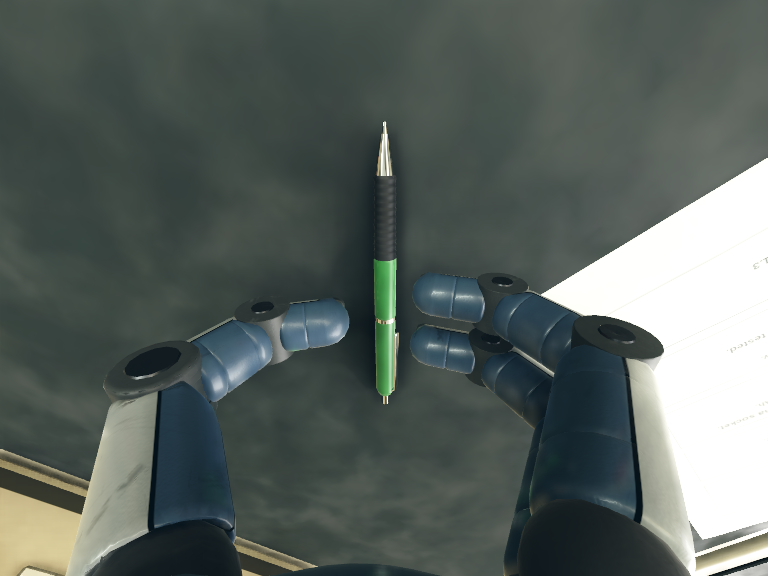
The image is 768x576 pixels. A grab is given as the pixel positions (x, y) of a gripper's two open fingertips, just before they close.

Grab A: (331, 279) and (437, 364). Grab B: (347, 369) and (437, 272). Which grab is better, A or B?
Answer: A

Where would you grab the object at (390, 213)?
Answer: [[352, 283], [417, 281]]

